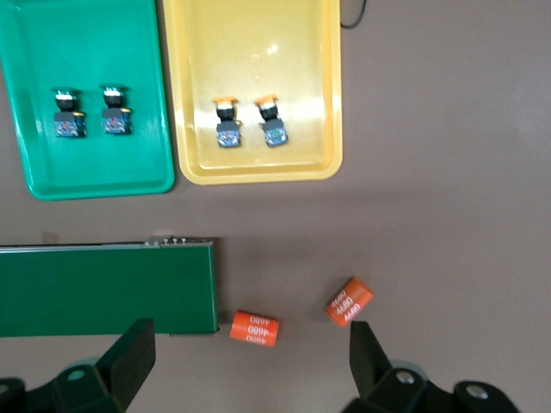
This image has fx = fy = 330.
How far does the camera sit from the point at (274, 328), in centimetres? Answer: Around 59.0 centimetres
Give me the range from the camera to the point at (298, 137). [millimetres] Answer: Around 559 millimetres
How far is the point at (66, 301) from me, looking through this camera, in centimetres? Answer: Around 54.3 centimetres
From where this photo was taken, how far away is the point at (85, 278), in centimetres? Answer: Around 53.7 centimetres
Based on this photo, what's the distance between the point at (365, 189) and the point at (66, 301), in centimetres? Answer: Around 53.1 centimetres
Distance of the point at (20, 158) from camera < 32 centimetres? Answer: No
